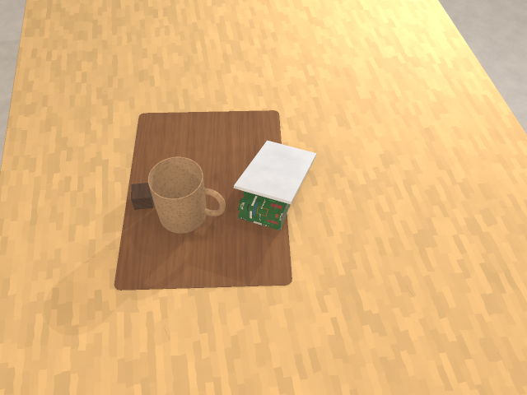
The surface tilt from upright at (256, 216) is 0 deg.
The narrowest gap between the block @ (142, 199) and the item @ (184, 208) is 1 centimeter.
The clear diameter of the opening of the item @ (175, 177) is 8 centimeters.
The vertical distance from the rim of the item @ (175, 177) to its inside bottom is 9 centimeters.
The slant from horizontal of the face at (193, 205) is 89 deg.
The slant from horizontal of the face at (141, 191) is 0 deg.
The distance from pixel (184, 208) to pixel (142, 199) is 10 centimeters.
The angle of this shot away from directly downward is 37 deg.
